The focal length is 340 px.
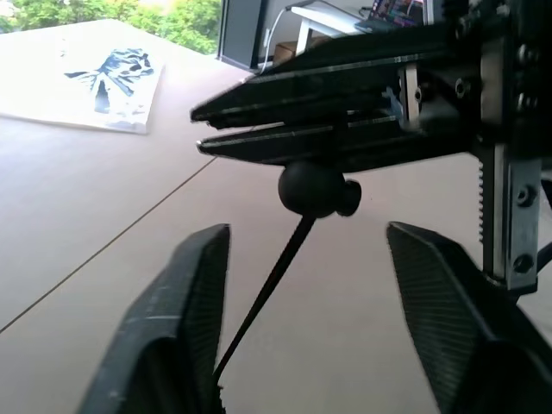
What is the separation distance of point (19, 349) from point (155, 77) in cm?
40.2

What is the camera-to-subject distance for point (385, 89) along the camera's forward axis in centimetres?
10.5

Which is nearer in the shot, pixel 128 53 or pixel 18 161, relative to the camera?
pixel 18 161

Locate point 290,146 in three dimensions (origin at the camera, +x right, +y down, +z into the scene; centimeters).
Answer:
(0.5, -2.1, 11.5)

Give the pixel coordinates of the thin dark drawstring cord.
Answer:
[266,284]

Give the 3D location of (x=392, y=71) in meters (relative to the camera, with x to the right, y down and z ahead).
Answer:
(0.035, -0.042, 0.102)

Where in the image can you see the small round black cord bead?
(312, 187)

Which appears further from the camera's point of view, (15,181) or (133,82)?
(133,82)

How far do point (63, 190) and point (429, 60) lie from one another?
0.953ft

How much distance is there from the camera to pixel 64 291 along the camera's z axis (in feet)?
0.709

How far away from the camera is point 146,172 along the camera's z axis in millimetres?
324

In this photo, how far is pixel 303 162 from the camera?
0.379ft

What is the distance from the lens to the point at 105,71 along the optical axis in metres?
0.457

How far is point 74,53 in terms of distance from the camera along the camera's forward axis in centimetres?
47.5

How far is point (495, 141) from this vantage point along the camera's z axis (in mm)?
98

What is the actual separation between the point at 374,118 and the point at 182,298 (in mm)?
82

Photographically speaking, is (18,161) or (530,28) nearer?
(530,28)

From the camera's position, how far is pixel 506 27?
0.086 m

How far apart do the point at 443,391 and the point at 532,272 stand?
6.0 centimetres
